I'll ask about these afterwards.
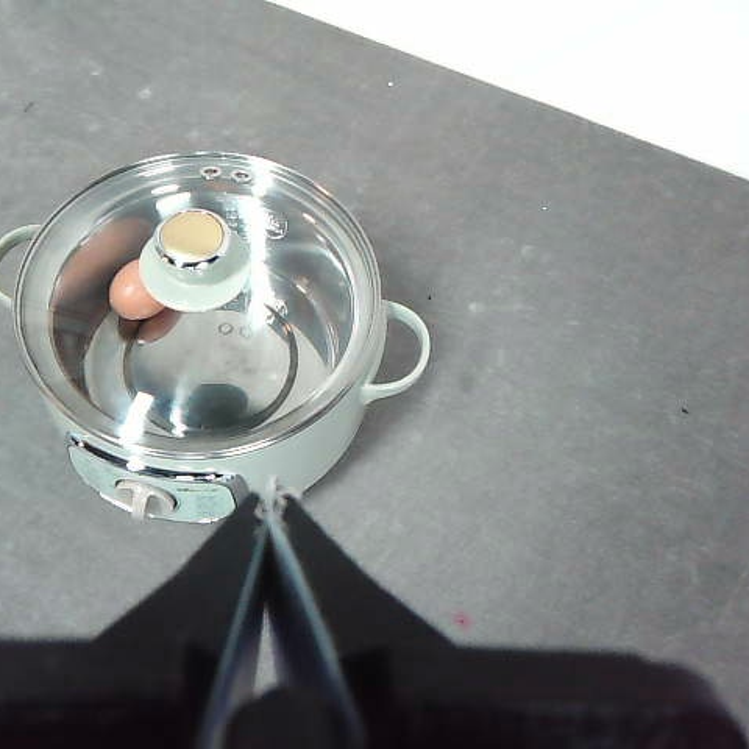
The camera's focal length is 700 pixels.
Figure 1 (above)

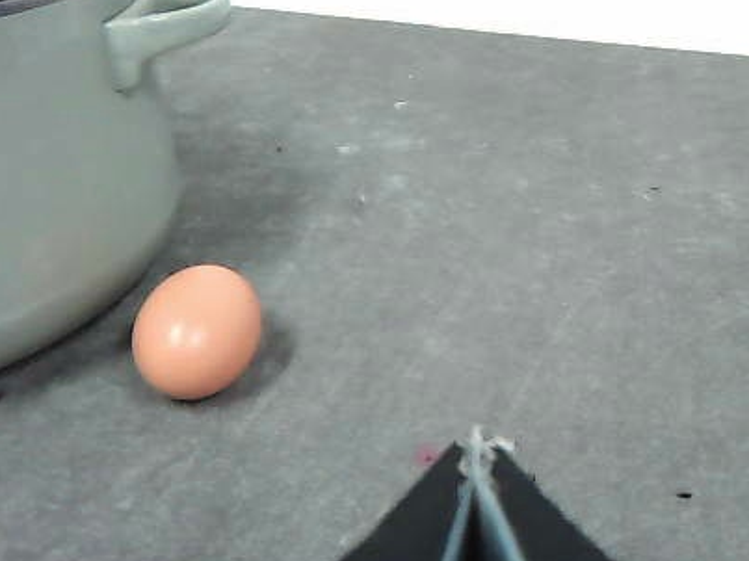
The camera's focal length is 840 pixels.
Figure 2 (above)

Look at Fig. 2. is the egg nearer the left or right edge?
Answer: Left.
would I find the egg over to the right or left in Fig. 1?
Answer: Left.
